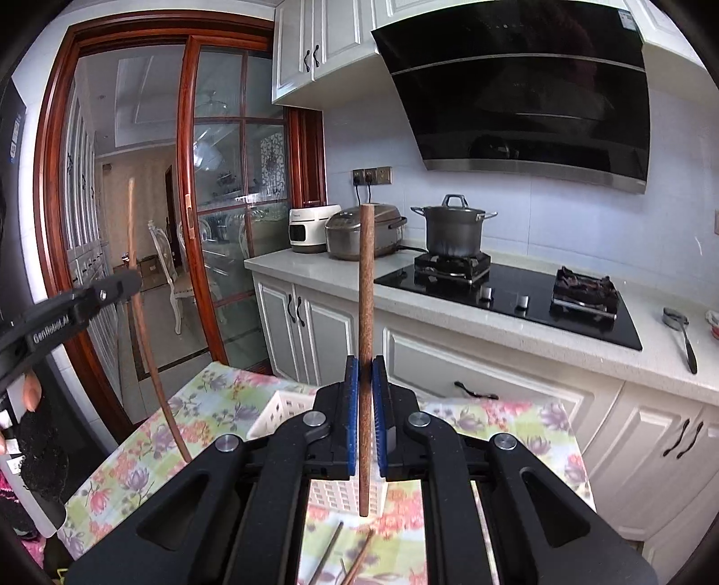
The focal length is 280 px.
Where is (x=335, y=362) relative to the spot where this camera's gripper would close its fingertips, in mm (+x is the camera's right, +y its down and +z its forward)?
(-103, 219, 935)

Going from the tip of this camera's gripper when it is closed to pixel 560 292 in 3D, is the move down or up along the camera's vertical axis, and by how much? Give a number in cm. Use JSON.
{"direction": "up", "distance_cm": 5.1}

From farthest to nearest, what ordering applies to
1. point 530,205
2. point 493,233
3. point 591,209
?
1. point 493,233
2. point 530,205
3. point 591,209

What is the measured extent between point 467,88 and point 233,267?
140.9cm

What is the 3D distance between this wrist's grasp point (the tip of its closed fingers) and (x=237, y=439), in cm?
7.5

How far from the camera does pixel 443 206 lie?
81.5 cm

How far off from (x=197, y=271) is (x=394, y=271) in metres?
0.97

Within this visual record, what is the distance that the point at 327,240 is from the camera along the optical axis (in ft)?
3.85

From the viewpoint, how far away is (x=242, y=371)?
59.7 centimetres

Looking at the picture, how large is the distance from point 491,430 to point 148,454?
61.7cm

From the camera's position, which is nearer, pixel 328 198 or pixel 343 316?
pixel 343 316

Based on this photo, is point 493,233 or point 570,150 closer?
point 570,150

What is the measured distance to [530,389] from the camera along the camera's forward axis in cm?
55.0

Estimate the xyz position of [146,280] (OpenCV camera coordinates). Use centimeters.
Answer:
(-411.4, -33.2, 412.4)

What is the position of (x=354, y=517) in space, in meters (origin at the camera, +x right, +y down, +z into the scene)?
(-0.009, 0.288, 0.279)

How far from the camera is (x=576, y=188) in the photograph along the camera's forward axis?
739 millimetres

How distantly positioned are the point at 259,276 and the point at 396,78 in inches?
41.41

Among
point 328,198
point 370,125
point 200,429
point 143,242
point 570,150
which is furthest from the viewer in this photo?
point 143,242

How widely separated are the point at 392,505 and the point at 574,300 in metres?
0.68

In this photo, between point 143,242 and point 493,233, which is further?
point 143,242

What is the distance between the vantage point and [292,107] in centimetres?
135.6

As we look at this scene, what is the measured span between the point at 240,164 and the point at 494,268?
1.36 meters

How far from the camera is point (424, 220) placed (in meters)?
1.24

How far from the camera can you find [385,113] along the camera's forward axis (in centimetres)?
116.9

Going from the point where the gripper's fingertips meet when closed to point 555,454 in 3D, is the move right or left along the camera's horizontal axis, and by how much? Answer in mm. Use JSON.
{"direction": "right", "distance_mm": 320}

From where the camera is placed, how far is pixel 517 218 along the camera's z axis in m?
0.95

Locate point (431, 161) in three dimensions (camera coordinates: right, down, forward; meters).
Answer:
(0.287, -0.555, 1.011)
